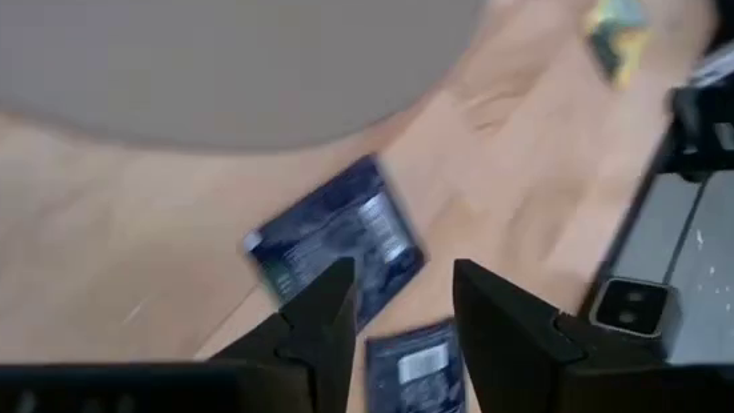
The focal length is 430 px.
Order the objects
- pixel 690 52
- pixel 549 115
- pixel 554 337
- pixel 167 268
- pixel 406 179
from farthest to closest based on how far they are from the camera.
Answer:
pixel 690 52 → pixel 549 115 → pixel 406 179 → pixel 167 268 → pixel 554 337

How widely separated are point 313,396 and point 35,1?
0.492ft

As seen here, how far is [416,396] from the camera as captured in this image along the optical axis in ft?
0.710

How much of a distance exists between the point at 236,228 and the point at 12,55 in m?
0.088

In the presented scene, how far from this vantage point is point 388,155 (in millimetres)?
215

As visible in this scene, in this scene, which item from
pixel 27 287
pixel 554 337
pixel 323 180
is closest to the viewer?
pixel 554 337

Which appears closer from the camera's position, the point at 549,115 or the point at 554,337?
the point at 554,337

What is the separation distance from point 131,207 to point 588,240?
0.306m

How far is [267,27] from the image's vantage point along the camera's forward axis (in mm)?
178

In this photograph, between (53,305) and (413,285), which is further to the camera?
(413,285)

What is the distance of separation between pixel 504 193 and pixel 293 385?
0.236 m

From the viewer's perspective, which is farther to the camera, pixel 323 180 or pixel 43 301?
pixel 323 180

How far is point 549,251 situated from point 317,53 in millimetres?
205

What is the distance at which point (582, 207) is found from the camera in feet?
1.050

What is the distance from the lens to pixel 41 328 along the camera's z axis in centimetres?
13.4

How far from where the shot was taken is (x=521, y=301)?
0.258 feet

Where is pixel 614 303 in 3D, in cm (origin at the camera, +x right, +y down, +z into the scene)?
(17.3, 6.7, 29.8)

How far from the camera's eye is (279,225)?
6.98 inches

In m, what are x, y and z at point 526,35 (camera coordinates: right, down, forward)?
(0.106, -0.113, 0.283)

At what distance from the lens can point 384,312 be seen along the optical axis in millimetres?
212

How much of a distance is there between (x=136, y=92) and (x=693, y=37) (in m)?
0.549

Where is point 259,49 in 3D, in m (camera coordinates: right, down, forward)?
(-0.044, -0.064, 0.175)

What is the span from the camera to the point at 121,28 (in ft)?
0.482
